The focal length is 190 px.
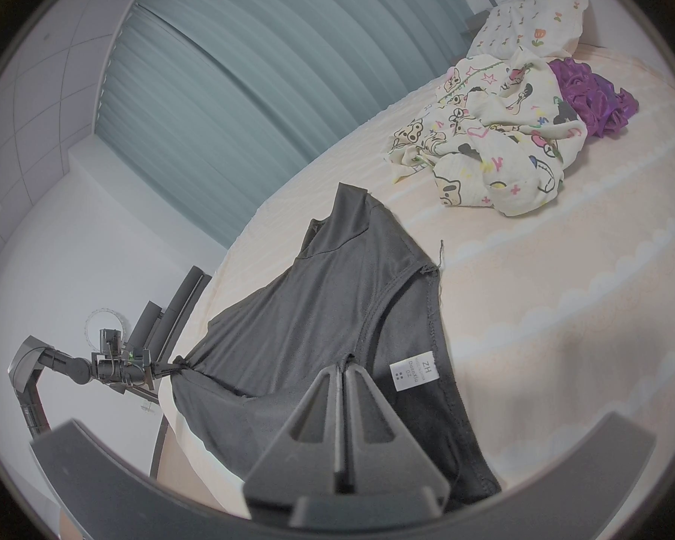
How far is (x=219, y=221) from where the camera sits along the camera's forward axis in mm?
2044

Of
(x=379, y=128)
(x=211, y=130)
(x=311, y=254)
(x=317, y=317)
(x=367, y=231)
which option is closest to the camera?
(x=317, y=317)

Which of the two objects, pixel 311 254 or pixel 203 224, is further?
pixel 203 224

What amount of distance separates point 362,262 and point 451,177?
0.429 ft

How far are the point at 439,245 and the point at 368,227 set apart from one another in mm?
113

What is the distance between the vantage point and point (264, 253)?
0.55 meters

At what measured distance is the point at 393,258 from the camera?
0.595 feet

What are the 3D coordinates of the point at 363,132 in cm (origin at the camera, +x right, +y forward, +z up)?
(11.7, 74.0, 60.5)

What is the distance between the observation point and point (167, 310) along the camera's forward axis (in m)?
1.61

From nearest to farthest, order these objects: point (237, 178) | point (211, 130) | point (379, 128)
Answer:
point (379, 128), point (211, 130), point (237, 178)

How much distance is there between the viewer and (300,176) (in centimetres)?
104.1

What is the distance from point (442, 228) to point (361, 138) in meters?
0.69

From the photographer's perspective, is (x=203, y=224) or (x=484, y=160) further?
(x=203, y=224)

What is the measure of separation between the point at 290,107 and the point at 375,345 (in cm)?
160.6

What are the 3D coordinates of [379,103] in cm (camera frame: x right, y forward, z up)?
(28.6, 104.0, 111.6)

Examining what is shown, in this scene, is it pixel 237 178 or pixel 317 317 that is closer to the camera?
pixel 317 317

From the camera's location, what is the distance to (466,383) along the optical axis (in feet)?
0.33

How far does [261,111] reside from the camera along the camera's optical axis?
1.14m

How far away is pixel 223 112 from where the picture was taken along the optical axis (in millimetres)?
1134

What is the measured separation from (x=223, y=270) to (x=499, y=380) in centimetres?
103.4

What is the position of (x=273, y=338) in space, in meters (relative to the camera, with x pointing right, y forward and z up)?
(-0.091, 0.260, -0.097)

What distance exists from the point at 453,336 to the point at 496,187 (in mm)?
120

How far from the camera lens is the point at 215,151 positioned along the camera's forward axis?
139.8 cm
